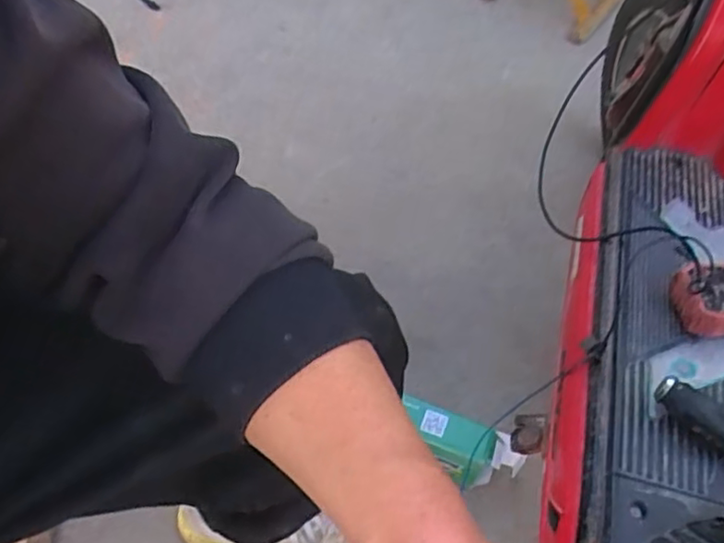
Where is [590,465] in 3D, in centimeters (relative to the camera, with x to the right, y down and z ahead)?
(18.3, 15.5, 50.4)

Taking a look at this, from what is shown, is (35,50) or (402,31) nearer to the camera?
(35,50)

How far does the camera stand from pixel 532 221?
3.462ft

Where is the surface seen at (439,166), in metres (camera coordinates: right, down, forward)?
(0.143, -0.193, 1.179)

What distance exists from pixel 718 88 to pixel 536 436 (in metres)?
0.414

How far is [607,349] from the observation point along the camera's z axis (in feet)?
1.827

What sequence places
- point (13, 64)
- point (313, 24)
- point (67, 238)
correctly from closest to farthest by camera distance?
1. point (13, 64)
2. point (67, 238)
3. point (313, 24)

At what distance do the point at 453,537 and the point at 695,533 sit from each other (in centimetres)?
30.2

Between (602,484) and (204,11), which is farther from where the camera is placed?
(204,11)

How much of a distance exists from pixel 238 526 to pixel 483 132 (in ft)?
2.807

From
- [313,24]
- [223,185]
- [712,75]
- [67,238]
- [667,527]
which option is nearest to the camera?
[67,238]

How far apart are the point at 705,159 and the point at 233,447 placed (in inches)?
23.71

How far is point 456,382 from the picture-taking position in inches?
35.25

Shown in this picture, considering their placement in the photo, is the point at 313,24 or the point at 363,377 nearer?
the point at 363,377

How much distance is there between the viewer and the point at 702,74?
64.9 cm

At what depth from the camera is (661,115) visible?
0.704m

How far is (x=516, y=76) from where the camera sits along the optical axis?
1.278 metres

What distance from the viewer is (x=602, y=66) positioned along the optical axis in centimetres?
121.6

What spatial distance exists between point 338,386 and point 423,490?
57 millimetres

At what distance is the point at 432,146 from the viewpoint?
119.4 cm

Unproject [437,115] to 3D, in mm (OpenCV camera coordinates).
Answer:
(146, -298, 1233)

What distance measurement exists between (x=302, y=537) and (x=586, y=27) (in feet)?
4.131

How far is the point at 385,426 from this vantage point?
10.61 inches
